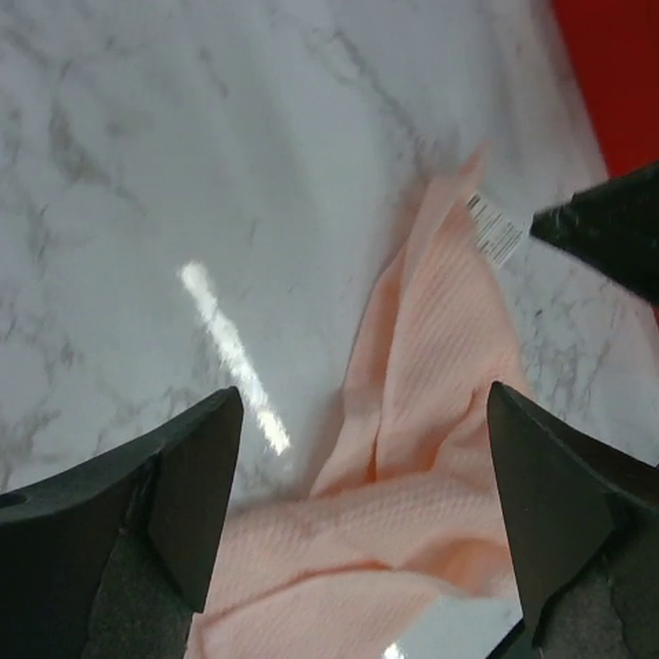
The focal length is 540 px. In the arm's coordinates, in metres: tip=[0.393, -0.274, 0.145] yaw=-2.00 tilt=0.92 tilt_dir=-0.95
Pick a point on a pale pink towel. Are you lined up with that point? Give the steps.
Pale pink towel: at (321, 577)
Going straight down, the gripper lands at: (213, 344)
Error right in the picture ≈ 0.057 m
Error up in the picture ≈ -0.138 m
Picture right, in the arm's axes = (cos(yaw), sin(yaw)) = (cos(-2.00), sin(-2.00)) = (-0.416, -0.909)
Picture up, in the arm's axes = (-sin(yaw), cos(yaw)) = (0.909, -0.416)
Move = error right · picture right + error up · picture up = 0.057 · (-0.416, -0.909) + (-0.138) · (0.909, -0.416) = (-0.149, 0.006) m
Goal = tip + move = (0.393, -0.274) + (-0.149, 0.006) = (0.244, -0.268) m
Length of the move = √((-0.149)² + 0.006²) = 0.149 m
Lined up (within 0.02 m)? 0.149 ≥ 0.02, so no
